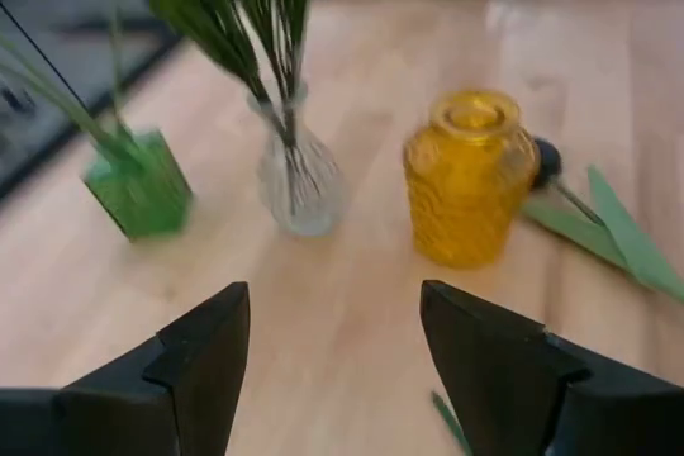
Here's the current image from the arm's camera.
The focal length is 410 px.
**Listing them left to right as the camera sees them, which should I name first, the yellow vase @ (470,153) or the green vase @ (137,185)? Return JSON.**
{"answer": "the green vase"}

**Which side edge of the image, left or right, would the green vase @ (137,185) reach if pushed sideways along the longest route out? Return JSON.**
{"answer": "right"}

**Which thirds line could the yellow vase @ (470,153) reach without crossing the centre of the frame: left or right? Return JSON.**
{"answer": "right"}

